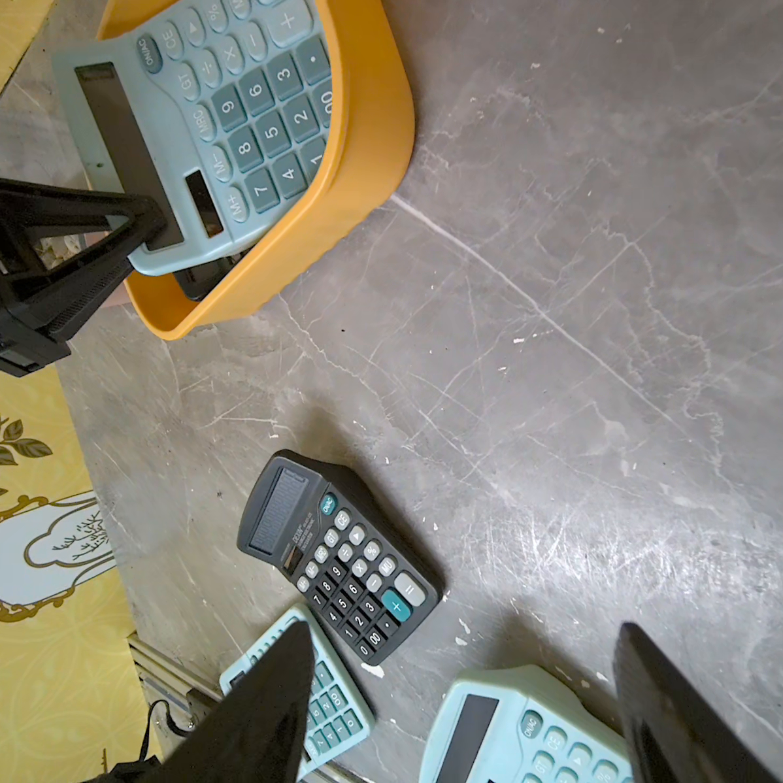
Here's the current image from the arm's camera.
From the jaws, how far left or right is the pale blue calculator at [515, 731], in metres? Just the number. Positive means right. 0.03
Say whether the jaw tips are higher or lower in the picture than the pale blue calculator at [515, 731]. higher
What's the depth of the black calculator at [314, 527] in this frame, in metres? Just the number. 0.32
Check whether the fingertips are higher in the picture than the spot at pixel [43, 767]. yes
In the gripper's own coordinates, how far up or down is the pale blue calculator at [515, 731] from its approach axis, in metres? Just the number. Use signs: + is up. -0.19
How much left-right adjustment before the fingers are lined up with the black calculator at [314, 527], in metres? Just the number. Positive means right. -0.11
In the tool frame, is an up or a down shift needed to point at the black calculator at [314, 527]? down
